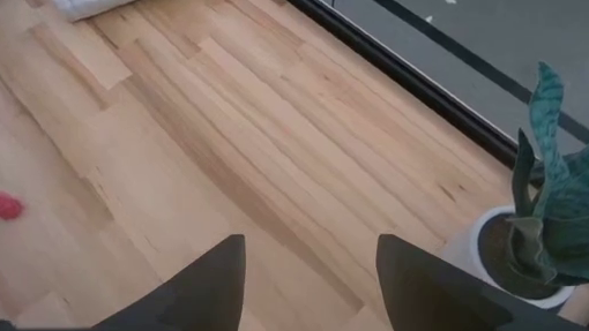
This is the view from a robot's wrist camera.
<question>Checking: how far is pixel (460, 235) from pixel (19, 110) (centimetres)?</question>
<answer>56.3 centimetres</answer>
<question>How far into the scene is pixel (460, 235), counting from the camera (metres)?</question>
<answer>0.403 metres</answer>
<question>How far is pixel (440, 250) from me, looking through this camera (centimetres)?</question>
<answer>42.2 centimetres</answer>
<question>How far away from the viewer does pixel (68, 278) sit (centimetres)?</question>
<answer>38.3 centimetres</answer>
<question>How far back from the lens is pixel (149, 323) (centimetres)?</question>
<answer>5.6 centimetres</answer>
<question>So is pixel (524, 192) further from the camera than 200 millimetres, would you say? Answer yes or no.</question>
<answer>yes</answer>
